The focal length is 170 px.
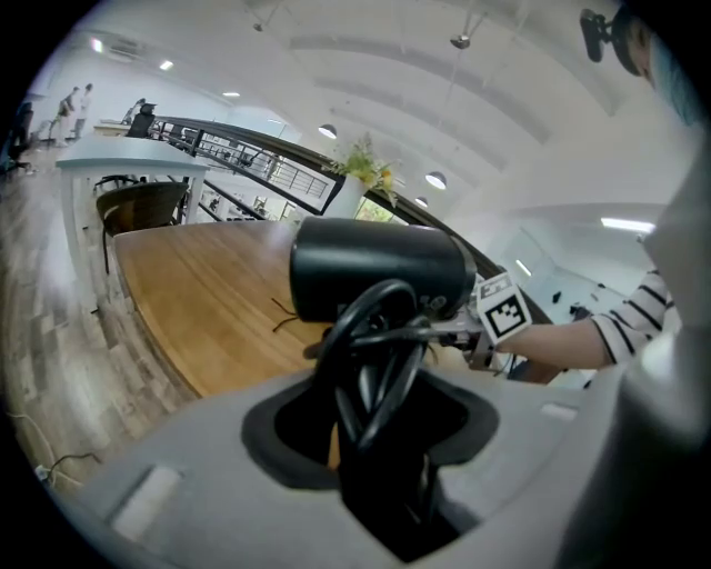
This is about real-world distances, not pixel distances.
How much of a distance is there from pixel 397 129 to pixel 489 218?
3.326 m

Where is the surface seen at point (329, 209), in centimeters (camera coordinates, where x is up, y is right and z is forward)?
(22.0, -9.9, 47.3)

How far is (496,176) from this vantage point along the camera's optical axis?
9.585 feet

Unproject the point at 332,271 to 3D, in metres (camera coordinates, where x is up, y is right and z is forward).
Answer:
(0.007, -0.018, 0.102)

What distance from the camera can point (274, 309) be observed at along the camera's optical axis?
232 millimetres

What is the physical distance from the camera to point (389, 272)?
104mm

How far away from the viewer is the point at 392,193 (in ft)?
1.606

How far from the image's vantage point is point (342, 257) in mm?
103

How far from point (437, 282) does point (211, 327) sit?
234mm

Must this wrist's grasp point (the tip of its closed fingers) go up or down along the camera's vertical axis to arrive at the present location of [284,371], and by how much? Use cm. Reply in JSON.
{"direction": "down", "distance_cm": 4.7}

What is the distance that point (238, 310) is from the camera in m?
0.192

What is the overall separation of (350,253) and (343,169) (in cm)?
45.5

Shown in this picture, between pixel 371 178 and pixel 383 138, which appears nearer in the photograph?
pixel 371 178

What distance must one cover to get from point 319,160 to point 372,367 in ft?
2.780

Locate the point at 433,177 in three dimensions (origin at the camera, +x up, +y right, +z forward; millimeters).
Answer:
(2577, 1741, 3506)

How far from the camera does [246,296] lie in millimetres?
219

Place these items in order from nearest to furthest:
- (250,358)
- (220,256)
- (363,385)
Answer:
(363,385) < (250,358) < (220,256)

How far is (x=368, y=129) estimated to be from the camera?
4004mm

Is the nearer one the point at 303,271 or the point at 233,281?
the point at 303,271

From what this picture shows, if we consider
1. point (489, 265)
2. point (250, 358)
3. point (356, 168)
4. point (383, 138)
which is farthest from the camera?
point (383, 138)

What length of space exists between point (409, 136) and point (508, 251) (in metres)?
3.774

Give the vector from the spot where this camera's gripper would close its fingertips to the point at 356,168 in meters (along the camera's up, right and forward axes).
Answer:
(0.377, -0.026, 0.309)

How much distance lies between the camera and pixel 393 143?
160.67 inches

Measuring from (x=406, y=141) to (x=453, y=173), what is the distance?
5.241ft

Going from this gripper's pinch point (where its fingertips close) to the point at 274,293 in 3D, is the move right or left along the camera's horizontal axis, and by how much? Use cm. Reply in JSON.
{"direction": "left", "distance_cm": 15.2}

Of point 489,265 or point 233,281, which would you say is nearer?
point 233,281

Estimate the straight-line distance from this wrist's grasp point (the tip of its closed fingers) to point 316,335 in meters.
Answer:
0.149
